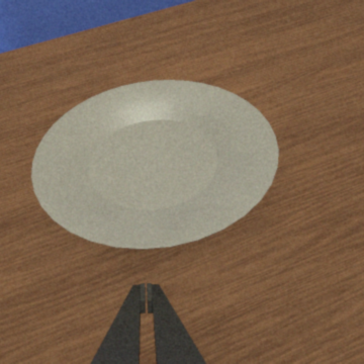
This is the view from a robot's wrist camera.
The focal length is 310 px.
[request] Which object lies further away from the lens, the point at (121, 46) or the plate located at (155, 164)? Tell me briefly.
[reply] The point at (121, 46) is the more distant one.
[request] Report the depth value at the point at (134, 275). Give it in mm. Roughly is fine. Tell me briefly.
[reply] Estimated at 164 millimeters.
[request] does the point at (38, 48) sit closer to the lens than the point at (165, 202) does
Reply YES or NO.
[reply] NO
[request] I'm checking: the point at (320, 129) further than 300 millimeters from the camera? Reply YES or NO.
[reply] NO
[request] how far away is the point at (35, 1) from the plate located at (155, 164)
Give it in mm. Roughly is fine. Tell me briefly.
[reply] Roughly 518 millimeters.
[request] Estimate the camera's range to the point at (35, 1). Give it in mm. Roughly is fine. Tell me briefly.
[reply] It's roughly 535 millimeters from the lens.
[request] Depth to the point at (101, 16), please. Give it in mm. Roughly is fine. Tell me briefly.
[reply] Maybe 606 millimeters.
